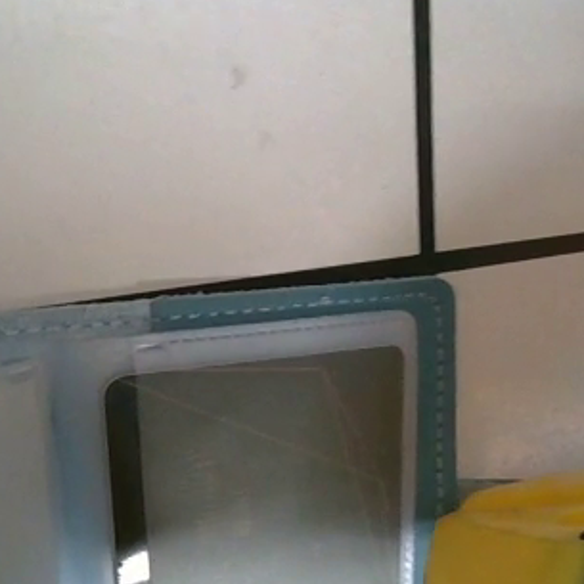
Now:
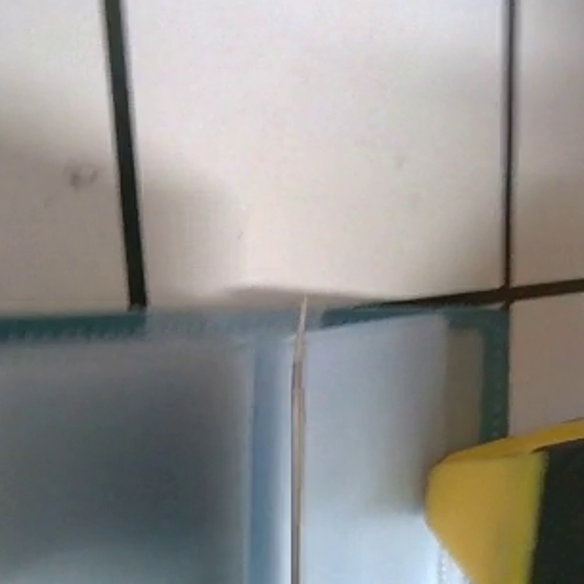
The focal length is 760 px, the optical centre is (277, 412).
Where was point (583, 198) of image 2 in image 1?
[549, 127]
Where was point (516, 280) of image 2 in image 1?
[442, 244]
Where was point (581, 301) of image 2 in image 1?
[551, 271]
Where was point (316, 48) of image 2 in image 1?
out of view
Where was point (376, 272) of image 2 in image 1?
[211, 246]
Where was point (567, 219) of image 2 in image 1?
[525, 157]
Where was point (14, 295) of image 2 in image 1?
out of view
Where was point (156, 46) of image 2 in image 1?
out of view
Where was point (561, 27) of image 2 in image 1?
out of view
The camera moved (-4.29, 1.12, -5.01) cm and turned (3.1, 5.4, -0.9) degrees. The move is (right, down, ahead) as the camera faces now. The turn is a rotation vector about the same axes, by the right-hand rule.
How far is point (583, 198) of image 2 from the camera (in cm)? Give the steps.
Match in image 1: (549, 127)
Lens distortion: small
With the camera's turn undone = (549, 127) rotated by (-3.1, -5.4, 0.9) degrees = (470, 184)
Shift in x = 470 - 583 = -113 px
Pixels from centre = 470 - 277 = 193 px
Depth = (focal length * move right - pixels from centre * move ahead) / shift = (760 * (-4.29) - 193 * (-5.01)) / (-113) = (-3260.4 - (-966.93)) / (-113) = -2293.47 / (-113) = 20.3 cm
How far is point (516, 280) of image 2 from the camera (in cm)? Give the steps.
Match in image 1: (442, 244)
Lens distortion: small
With the camera's turn undone = (442, 244) rotated by (-3.1, -5.4, 0.9) degrees = (369, 291)
Shift in x = 369 - 516 = -147 px
Pixels from centre = 369 - 277 = 92 px
Depth = (focal length * move right - pixels from centre * move ahead) / shift = (760 * (-4.29) - 92 * (-5.01)) / (-147) = (-3260.4 - (-460.92)) / (-147) = -2799.48 / (-147) = 19.0 cm
